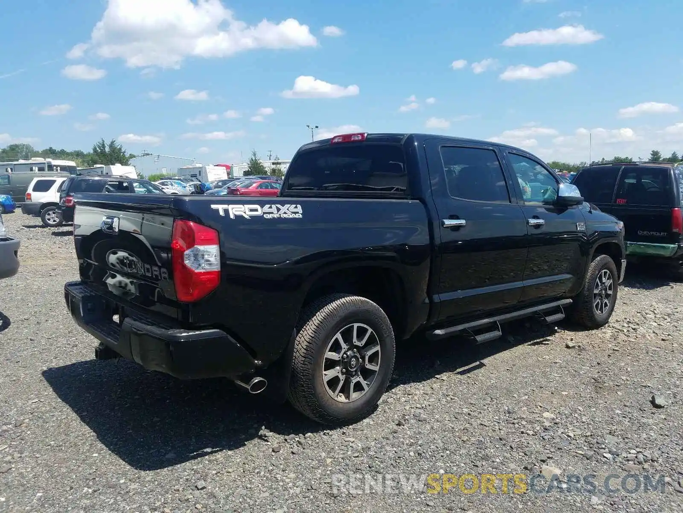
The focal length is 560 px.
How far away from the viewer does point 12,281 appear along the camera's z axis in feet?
27.5

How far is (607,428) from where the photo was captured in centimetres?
376

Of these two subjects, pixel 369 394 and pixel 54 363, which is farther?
pixel 54 363

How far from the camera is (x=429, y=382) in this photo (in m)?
4.51

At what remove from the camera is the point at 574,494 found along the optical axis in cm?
299

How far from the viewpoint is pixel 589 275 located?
5.88 meters

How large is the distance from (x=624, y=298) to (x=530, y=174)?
3.66 meters

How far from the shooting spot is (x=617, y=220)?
6465 mm

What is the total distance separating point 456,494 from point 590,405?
1717 millimetres

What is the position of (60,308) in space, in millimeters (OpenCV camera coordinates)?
(-3376, 618, 6668)

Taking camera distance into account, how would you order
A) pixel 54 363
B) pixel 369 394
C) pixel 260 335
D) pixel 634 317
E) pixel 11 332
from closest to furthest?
pixel 260 335, pixel 369 394, pixel 54 363, pixel 11 332, pixel 634 317

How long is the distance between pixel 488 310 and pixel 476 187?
3.39ft

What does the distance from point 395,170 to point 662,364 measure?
3088 millimetres

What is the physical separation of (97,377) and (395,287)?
2.50m

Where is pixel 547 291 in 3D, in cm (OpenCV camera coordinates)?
(197, 33, 530)

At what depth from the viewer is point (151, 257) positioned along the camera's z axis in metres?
3.14

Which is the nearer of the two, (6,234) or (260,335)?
(260,335)

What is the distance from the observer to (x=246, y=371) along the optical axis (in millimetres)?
3205

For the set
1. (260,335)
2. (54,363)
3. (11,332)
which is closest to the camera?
(260,335)

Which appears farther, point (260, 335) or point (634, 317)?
point (634, 317)

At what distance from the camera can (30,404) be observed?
12.9 ft

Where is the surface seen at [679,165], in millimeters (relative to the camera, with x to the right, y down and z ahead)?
(5729, -1538, 9414)

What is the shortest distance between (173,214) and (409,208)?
170 centimetres
